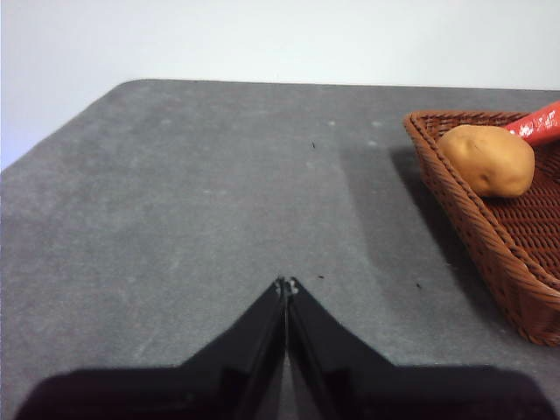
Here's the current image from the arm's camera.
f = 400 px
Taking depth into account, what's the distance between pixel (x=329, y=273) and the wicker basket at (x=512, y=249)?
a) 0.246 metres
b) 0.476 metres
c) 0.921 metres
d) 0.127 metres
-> d)
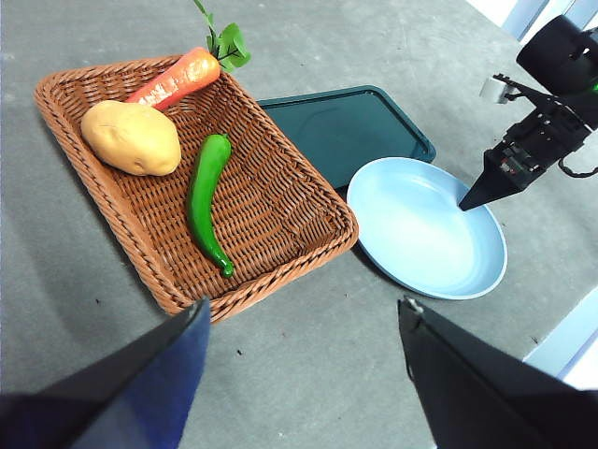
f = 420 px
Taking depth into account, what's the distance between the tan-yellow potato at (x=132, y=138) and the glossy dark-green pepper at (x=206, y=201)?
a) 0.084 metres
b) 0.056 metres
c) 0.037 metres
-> a)
